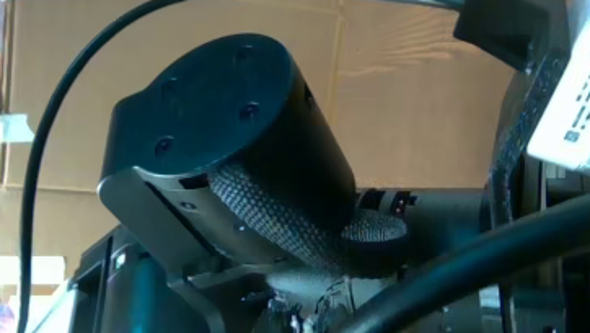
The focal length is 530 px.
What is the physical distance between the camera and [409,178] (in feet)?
2.25

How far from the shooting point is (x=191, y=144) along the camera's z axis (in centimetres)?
14.5

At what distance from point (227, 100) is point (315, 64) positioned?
2.950ft

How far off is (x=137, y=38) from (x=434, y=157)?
590 mm

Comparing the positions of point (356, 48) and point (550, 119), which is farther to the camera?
point (356, 48)

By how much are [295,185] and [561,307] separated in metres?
0.08

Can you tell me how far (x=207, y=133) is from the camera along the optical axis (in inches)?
5.73

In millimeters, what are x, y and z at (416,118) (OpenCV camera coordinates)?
(156, -62, 680)

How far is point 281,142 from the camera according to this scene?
0.14 m

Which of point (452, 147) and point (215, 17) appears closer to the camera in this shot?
point (452, 147)

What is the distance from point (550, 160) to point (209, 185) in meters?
0.09

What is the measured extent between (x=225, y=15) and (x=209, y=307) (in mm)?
853

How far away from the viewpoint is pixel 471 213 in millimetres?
178

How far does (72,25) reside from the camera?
91.7 cm

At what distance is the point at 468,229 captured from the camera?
6.91 inches

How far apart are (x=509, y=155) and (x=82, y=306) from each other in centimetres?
18.7

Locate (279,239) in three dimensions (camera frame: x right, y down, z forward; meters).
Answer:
(-0.004, 0.021, 0.156)

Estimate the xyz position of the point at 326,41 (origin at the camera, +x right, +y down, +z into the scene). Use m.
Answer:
(0.062, -0.244, 1.029)

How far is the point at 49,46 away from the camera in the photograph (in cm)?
91.4

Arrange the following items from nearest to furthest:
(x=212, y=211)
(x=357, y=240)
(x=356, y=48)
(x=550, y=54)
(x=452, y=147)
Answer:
(x=550, y=54)
(x=212, y=211)
(x=357, y=240)
(x=452, y=147)
(x=356, y=48)

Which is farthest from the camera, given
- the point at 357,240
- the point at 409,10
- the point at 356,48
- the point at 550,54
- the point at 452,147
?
the point at 356,48

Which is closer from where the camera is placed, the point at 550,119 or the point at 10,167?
the point at 550,119

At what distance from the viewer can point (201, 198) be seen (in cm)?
14.6
